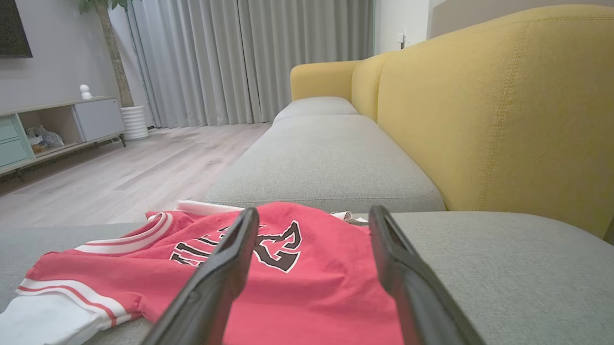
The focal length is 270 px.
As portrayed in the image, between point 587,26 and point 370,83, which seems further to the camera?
point 370,83

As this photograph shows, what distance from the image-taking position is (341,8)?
3.211 meters

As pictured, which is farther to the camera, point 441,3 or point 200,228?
point 441,3

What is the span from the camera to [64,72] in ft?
8.206

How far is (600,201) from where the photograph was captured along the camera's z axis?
484mm

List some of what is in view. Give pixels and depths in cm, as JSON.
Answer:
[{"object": "yellow backrest", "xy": [508, 111], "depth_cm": 46.3}]

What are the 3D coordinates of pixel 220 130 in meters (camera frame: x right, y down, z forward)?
(-1.016, -0.487, 3.278)

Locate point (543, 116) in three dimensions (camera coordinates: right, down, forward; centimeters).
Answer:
(39.4, -9.4, 44.7)

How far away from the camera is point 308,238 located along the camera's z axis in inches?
11.64

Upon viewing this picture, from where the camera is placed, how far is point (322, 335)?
202 mm

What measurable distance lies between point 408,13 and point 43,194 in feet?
8.615

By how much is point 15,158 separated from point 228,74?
7.485 ft

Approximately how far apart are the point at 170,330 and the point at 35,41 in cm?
329.6

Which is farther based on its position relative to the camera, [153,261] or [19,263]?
[19,263]

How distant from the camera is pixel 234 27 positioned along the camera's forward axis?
3.331m

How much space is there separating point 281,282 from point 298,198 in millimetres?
339

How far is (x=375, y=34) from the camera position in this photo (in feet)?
10.156

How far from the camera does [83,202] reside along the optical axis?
4.871 ft
